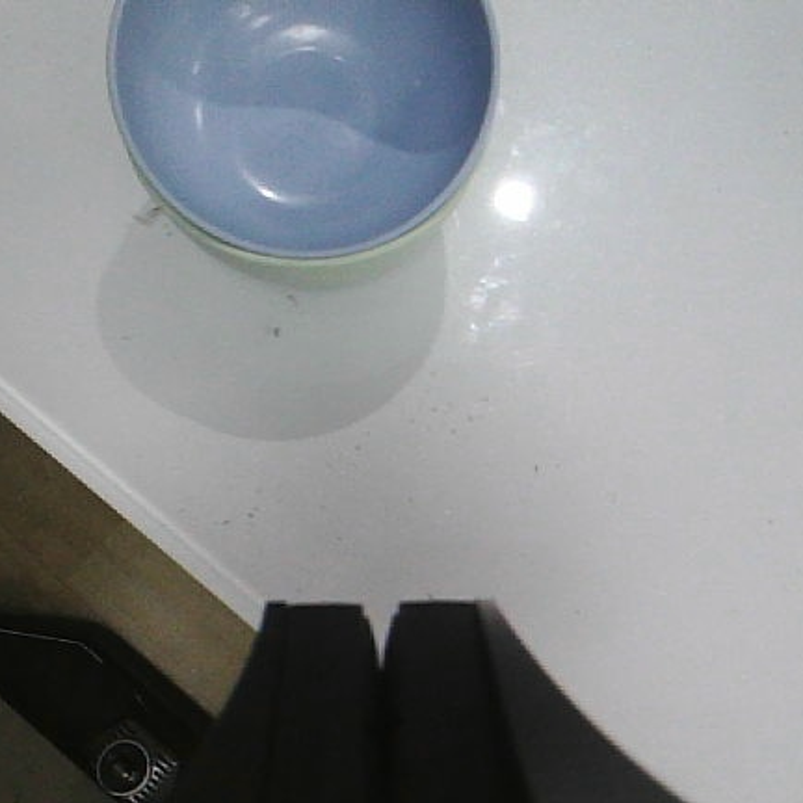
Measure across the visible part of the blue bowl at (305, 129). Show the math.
True span ≈ 12.7 cm
Edge pixels: (121, 130), (482, 130)
Span in pixels = 482 - 121 = 361 px
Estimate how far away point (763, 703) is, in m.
0.329
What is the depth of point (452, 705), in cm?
9.7
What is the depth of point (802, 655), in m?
0.334
